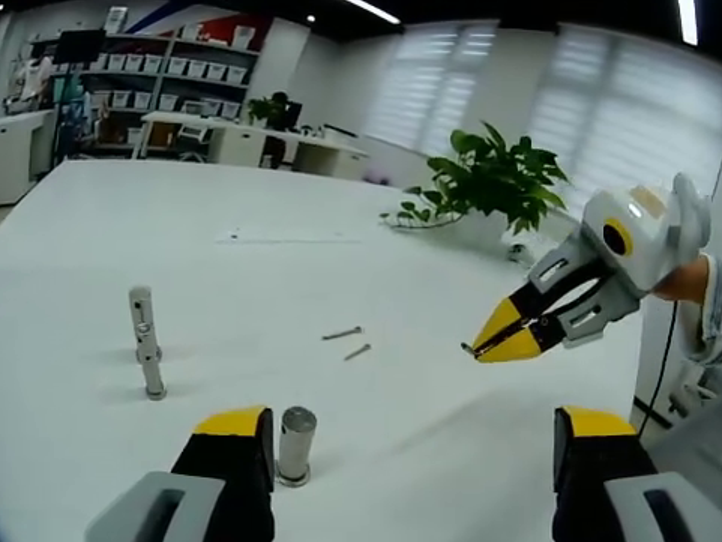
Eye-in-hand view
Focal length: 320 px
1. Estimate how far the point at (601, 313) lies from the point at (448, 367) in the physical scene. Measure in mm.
195 millimeters.
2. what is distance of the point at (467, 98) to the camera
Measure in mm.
2771 millimeters.
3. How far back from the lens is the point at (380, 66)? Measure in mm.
3813 millimeters.
